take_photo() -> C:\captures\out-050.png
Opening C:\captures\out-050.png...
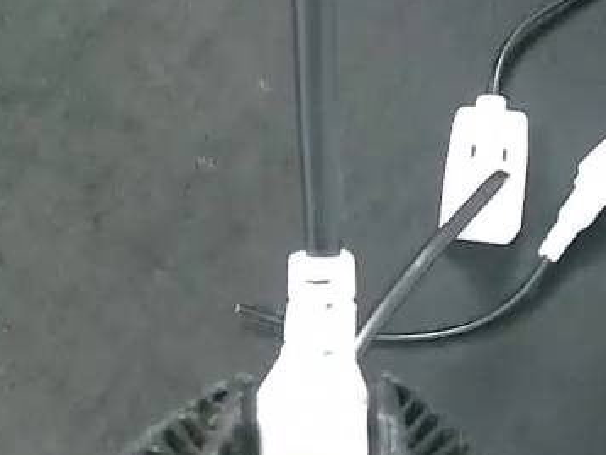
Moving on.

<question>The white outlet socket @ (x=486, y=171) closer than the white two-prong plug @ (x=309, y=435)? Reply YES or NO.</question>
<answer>NO</answer>
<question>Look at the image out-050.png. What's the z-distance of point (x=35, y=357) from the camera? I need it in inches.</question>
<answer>11.7</answer>
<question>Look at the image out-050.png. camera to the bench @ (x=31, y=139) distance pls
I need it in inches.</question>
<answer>12.3</answer>
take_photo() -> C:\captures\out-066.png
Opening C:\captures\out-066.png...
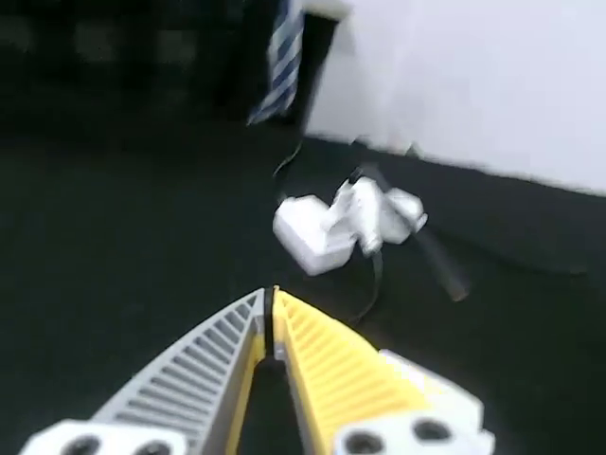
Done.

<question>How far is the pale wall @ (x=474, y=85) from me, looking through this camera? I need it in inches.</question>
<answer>48.5</answer>
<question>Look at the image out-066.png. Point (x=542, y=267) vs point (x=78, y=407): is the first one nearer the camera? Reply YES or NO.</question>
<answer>NO</answer>
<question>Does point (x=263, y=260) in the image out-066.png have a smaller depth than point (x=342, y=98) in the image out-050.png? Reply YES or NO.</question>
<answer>YES</answer>
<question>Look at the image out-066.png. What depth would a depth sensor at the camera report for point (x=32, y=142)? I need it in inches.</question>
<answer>11.3</answer>
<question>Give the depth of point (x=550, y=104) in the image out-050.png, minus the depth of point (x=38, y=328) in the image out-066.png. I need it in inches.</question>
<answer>4.7</answer>
